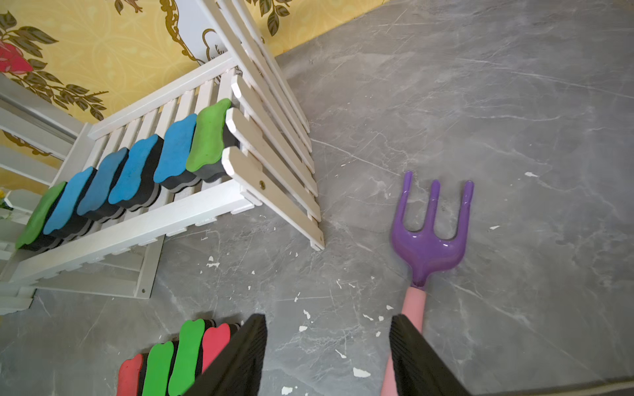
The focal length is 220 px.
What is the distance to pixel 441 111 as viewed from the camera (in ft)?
1.00

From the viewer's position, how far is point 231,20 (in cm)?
20.1

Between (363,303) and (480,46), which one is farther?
(480,46)

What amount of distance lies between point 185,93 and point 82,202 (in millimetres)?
162

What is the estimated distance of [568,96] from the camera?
0.838 feet

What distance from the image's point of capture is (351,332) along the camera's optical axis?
0.23m

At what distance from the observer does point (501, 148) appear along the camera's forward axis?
256 millimetres

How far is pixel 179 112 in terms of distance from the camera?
276 mm

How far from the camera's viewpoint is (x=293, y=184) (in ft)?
0.75

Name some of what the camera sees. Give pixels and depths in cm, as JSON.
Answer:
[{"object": "purple fork", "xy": [431, 237], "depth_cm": 23.4}]

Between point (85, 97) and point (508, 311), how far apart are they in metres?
0.94

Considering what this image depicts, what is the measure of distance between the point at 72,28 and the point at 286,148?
0.60 metres

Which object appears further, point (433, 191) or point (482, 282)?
point (433, 191)

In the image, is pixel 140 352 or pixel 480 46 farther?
pixel 480 46

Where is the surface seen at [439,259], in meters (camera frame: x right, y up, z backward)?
(0.114, -0.055, -0.220)

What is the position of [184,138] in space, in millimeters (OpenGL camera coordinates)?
(-129, 53, -207)

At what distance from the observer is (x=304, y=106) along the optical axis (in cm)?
40.6

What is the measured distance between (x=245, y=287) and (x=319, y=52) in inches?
17.41
